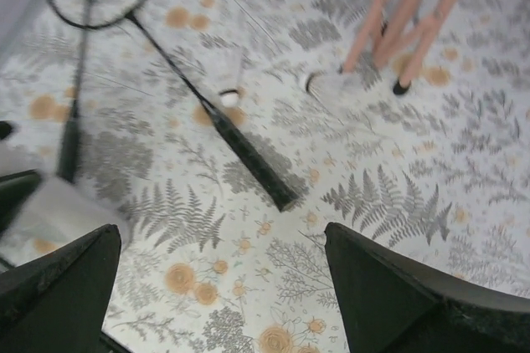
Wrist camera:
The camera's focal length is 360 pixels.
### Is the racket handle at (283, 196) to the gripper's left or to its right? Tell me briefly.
Confirmed: right.

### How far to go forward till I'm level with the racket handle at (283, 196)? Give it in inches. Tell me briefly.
Still 8.3 inches.

